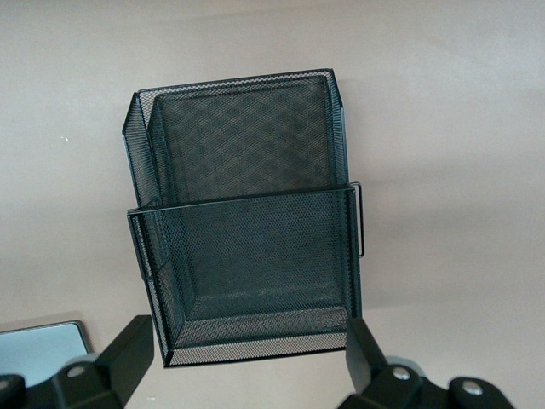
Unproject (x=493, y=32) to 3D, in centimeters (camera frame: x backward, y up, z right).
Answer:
(-45.3, 24.0, 30.4)

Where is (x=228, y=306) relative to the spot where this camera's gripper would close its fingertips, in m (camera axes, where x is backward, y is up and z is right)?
(-0.371, -0.104, -0.064)

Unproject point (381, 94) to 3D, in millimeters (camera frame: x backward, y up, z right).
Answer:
(-471, 160, 153)

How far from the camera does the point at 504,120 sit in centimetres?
48.1

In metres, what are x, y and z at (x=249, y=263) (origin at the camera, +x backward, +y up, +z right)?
(-0.530, -0.093, -0.040)

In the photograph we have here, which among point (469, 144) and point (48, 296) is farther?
point (48, 296)

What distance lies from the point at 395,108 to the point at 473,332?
1.344 feet

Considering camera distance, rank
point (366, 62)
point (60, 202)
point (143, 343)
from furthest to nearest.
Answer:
point (60, 202)
point (366, 62)
point (143, 343)

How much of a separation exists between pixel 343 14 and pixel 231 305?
1.518 feet

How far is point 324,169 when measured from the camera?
49.7 centimetres

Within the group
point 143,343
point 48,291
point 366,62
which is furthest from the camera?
point 48,291

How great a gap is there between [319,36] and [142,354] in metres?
0.449

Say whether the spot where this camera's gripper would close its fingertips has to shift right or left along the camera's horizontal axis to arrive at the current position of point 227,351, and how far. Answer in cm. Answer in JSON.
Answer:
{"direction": "left", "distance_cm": 4.8}

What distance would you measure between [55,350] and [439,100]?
743 mm

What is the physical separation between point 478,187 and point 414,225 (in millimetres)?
111

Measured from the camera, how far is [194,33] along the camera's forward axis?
0.451 m

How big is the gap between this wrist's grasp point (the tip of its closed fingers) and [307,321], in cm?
29.8

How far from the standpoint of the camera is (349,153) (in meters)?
0.491

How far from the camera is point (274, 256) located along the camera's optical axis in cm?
52.7

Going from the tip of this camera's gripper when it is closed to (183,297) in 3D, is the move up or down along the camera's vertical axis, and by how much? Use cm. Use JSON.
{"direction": "down", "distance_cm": 7.8}

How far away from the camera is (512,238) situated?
0.525m

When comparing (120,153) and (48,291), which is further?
(48,291)

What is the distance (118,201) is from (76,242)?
0.334 feet

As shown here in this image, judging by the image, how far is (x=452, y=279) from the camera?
54.1cm

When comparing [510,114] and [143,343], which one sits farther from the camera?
[510,114]

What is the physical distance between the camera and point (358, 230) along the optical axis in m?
0.376

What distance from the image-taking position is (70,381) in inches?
3.96
